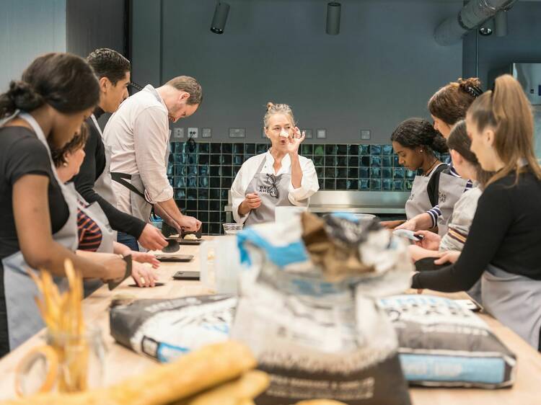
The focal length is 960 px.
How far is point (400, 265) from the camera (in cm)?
244.4
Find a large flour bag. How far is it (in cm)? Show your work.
Position in the image: (447, 343)
Edges: (379, 304), (512, 380)
Size in pixels = sqrt((512 - 379)**2 + (380 - 304)**2) = 153 px
Physical size ~ 42.8 cm
Distance from the camera = focal length * physical size / size in pixels = 960 * 42.8 / 153 = 268.5 cm
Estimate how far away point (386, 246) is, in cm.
245.7
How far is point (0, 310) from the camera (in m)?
3.197
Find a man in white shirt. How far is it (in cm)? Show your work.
Position in the image: (149, 150)
Edges: (130, 244), (158, 87)
Size in pixels = sqrt((158 - 130)**2 + (244 - 87)**2) = 159 px
Physical size ~ 82.1 cm
Distance from the camera = focal length * physical size / size in pixels = 960 * 82.1 / 159 = 495.7 cm
